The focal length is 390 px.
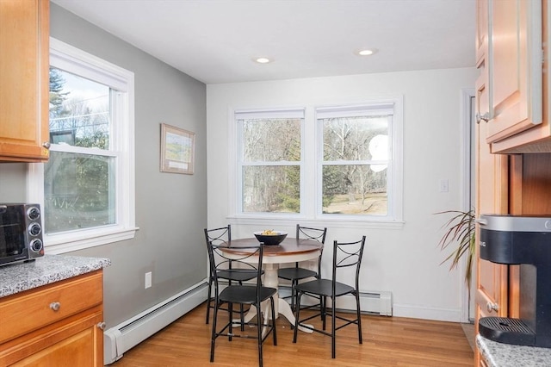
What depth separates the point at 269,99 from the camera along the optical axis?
416cm

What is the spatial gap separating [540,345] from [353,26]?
89.4 inches

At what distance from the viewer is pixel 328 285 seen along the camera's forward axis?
3164 mm

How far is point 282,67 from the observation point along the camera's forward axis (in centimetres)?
368

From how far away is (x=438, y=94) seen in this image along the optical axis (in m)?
3.69

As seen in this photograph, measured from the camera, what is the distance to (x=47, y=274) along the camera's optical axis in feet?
5.42

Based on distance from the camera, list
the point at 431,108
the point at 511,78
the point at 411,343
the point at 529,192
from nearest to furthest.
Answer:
the point at 511,78, the point at 529,192, the point at 411,343, the point at 431,108

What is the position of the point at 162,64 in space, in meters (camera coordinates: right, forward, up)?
(-1.00, 3.50, 1.06)

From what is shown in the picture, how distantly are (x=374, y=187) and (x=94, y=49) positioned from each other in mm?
2747

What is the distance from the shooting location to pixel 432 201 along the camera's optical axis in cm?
371

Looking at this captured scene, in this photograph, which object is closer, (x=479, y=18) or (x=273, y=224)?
(x=479, y=18)

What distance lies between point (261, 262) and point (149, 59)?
193 cm

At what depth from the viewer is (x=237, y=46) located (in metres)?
3.13

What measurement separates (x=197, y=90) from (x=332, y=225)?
199 cm

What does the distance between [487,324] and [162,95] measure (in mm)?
3136

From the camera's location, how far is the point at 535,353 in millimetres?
942

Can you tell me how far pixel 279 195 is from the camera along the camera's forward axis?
167 inches

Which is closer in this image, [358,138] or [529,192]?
[529,192]

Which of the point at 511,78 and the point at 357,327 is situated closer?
the point at 511,78

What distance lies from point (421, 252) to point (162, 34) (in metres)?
2.94

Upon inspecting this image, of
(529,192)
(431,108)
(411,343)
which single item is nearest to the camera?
(529,192)

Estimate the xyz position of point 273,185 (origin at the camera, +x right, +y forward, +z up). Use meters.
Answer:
(-0.02, 4.27, -0.02)

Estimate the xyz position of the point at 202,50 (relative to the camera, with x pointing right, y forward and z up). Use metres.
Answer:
(-0.59, 3.21, 1.08)
